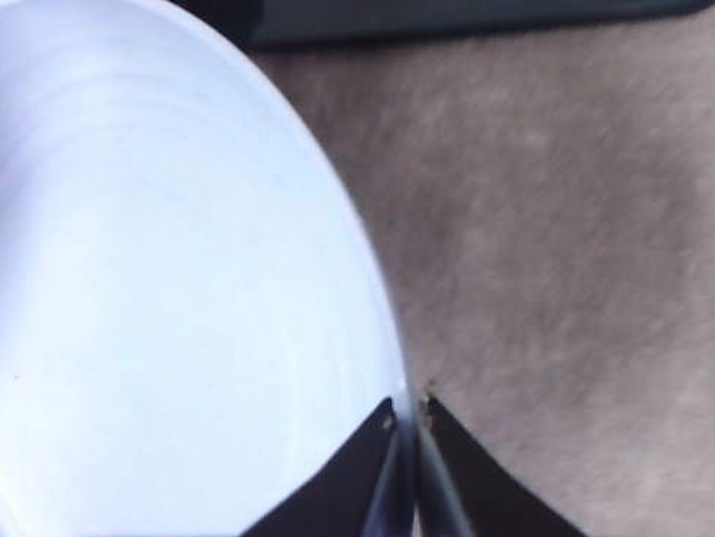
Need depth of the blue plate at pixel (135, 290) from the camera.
6.9 inches
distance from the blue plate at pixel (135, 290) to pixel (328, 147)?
5.4 inches
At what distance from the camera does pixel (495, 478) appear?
3.7 inches
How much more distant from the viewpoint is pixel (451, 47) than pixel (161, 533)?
3.7 inches
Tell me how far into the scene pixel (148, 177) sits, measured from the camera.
6.7 inches
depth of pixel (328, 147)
11.5 inches
